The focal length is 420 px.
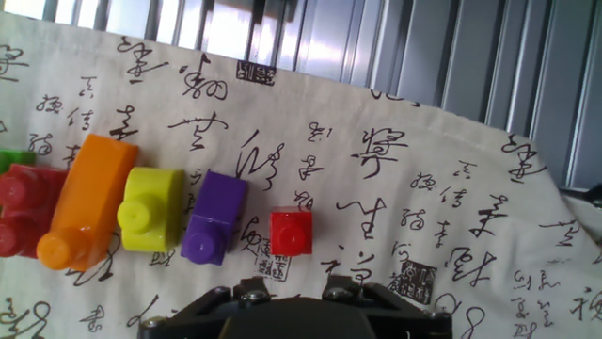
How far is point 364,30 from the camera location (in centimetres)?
35.1

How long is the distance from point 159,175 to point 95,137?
5.6 centimetres

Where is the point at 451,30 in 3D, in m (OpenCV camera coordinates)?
(0.123, -0.112, 0.356)

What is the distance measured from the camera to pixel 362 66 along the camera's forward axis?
35.1 centimetres

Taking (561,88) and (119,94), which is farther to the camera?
(561,88)

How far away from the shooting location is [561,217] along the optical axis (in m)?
0.320

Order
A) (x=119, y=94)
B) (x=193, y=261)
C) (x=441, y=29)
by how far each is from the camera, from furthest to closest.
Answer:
(x=441, y=29), (x=119, y=94), (x=193, y=261)

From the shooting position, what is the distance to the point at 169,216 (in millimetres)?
309

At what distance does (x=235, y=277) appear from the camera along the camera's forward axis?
0.343m

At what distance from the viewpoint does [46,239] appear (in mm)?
278

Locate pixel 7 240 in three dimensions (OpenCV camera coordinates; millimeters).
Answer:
(-193, 49, 277)

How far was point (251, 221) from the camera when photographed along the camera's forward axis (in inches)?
13.51

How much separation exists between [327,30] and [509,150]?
168 mm

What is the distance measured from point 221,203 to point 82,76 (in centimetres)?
14.9

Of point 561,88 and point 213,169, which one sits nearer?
point 213,169

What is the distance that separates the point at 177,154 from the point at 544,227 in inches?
11.44

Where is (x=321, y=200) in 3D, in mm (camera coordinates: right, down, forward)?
(14, 28, 346)

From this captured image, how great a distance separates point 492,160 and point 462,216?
5.4 centimetres

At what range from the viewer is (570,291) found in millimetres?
356

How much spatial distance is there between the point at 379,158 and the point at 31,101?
0.907ft

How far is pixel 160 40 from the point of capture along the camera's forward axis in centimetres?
33.9

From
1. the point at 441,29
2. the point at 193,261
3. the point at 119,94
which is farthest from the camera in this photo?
the point at 441,29

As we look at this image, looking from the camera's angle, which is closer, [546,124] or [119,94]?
[119,94]
